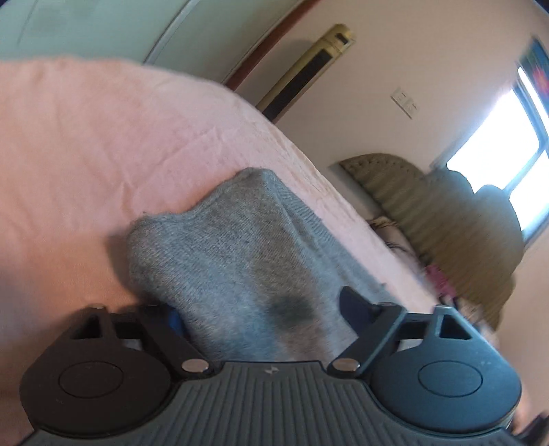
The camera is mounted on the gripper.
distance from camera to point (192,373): 2.4 inches.
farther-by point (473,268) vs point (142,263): 50.6 inches.
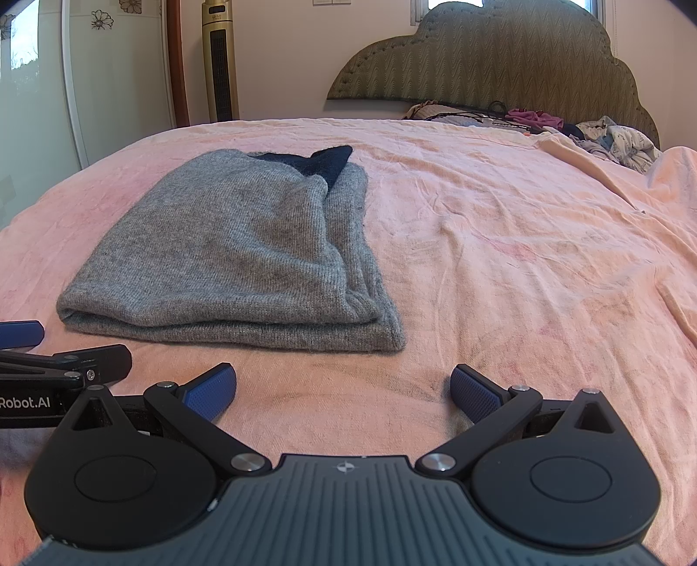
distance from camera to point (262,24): 42.1 inches.
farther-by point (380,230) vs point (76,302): 4.1 inches.
